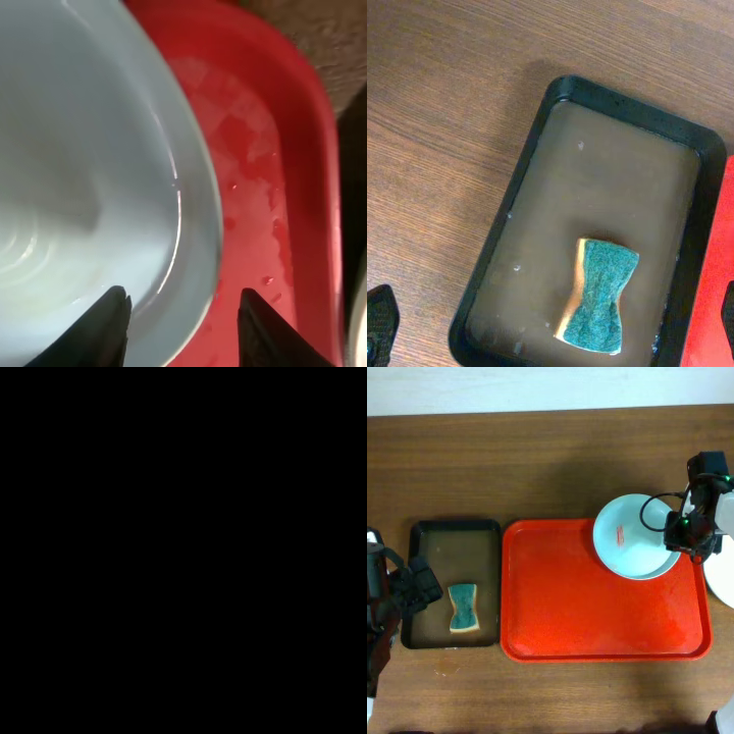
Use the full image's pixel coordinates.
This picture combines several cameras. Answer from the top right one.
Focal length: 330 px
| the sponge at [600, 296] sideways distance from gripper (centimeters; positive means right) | 3.1 |
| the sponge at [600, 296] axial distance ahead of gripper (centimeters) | 14.6 |
